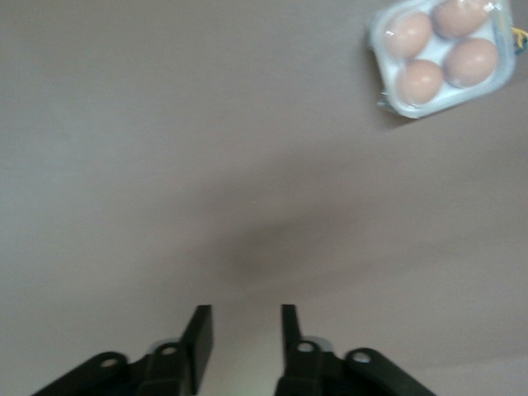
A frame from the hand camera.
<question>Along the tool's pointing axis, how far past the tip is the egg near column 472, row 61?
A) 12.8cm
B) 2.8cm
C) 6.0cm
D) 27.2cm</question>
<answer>A</answer>
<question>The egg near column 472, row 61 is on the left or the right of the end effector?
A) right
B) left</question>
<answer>A</answer>
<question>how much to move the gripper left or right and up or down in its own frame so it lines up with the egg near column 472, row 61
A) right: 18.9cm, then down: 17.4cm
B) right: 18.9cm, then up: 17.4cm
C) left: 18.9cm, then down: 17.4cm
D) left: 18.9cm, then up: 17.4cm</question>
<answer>B</answer>
